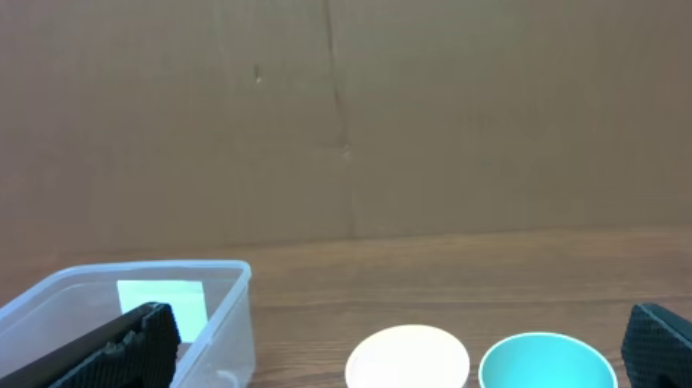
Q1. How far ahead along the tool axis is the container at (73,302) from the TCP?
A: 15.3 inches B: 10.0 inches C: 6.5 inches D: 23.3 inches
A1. B

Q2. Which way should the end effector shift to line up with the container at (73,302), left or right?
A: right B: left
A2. B

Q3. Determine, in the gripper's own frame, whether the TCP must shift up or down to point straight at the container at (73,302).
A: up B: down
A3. B

